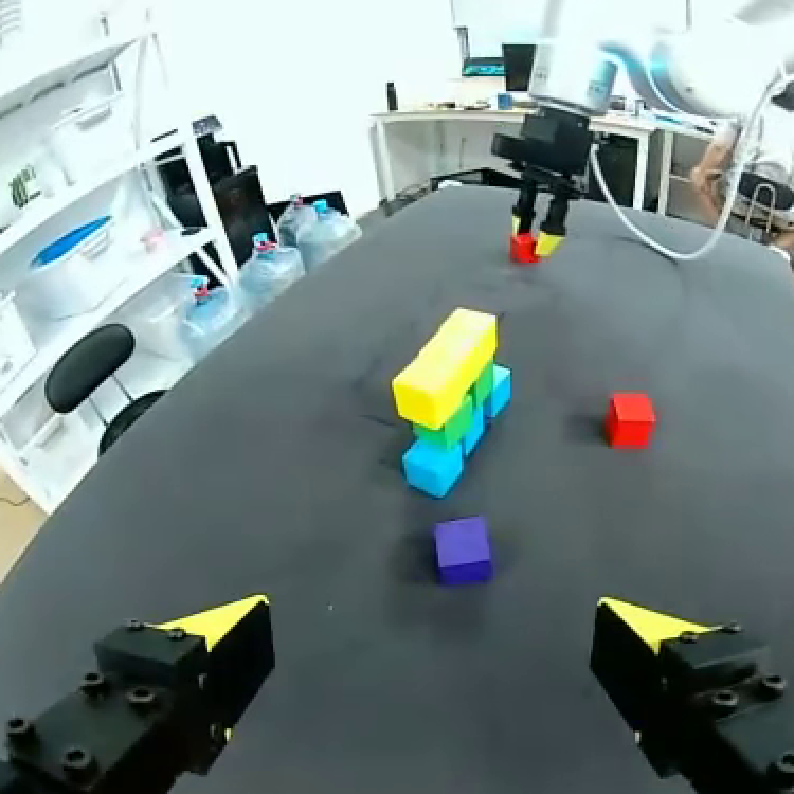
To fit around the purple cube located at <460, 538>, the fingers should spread 0.031 metres.
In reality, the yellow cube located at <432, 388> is 0.038 metres wide.
